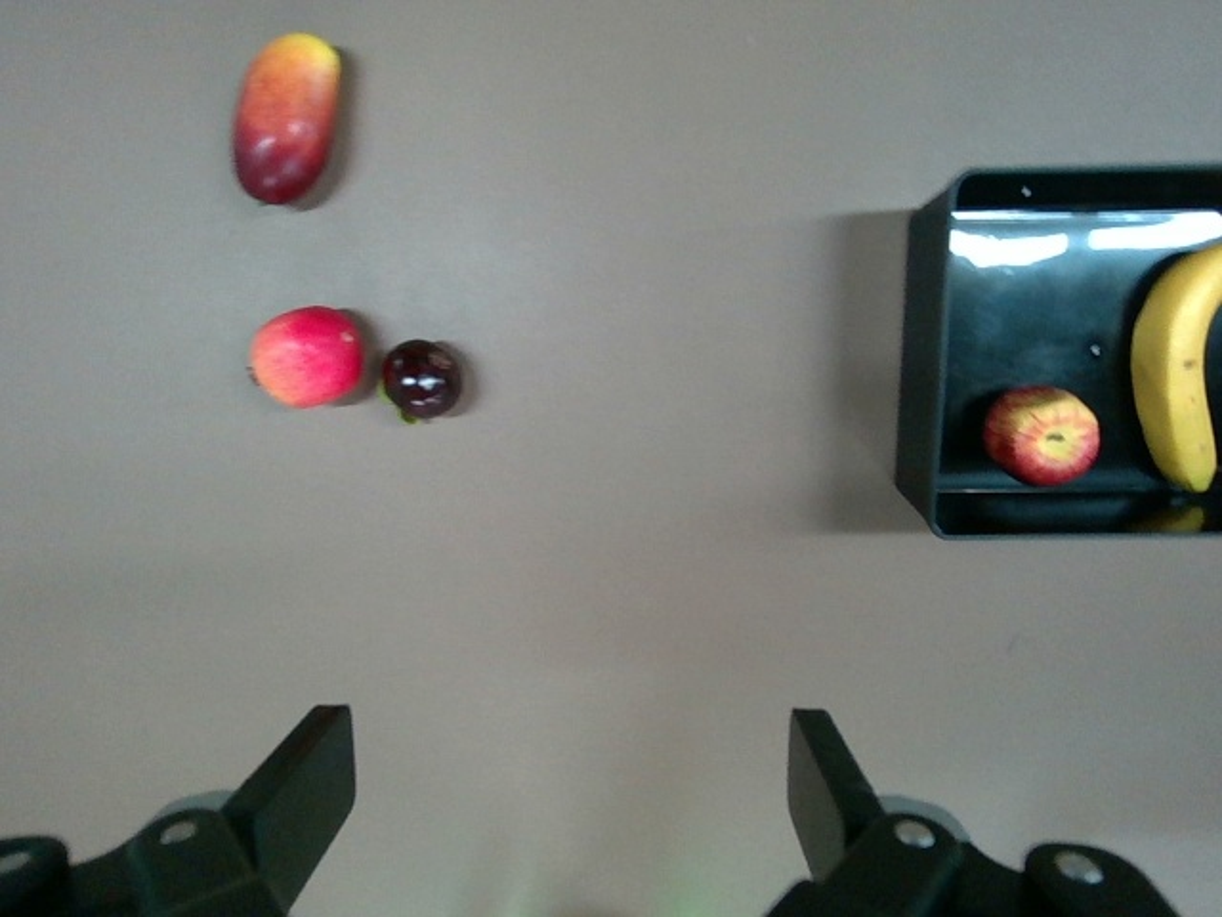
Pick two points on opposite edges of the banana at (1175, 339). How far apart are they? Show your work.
Actual size ~ 16.5 cm
Endpoints: (1172, 481), (1177, 260)
Apparent size = sqrt((1177 - 1172)**2 + (481 - 260)**2) = 221 px
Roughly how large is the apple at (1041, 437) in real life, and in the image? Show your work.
Actual size ~ 7.2 cm
Endpoints: (1041, 386), (1041, 486)
Apparent size = 486 - 386 = 100 px
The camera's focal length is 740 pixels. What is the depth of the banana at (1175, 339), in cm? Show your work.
Distance = focal length * actual size / apparent size = 740 * 16.5 / 221 = 55.2 cm
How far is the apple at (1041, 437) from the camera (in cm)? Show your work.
Distance = focal length * actual size / apparent size = 740 * 7.2 / 100 = 53.3 cm
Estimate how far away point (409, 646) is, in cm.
64.2
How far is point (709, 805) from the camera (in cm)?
65.9
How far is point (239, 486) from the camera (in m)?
0.620
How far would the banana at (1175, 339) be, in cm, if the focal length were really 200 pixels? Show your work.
Distance = focal length * actual size / apparent size = 200 * 16.5 / 221 = 14.9 cm
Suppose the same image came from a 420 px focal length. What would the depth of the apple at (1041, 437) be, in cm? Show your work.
Distance = focal length * actual size / apparent size = 420 * 7.2 / 100 = 30.2 cm
